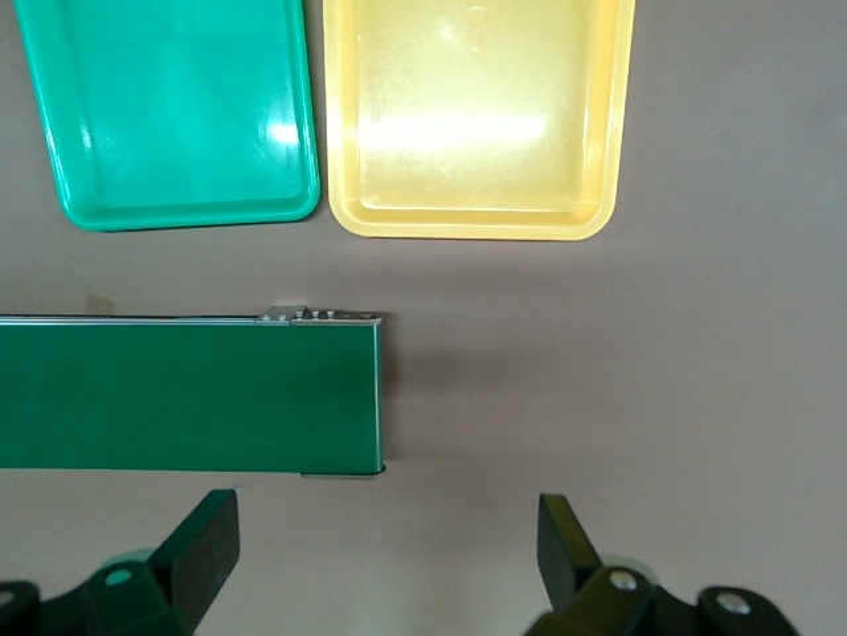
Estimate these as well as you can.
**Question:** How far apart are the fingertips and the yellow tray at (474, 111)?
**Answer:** The yellow tray is 41.0cm away.

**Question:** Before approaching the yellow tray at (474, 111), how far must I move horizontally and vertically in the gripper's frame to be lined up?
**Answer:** Shift 5.9cm right and 21.7cm up.

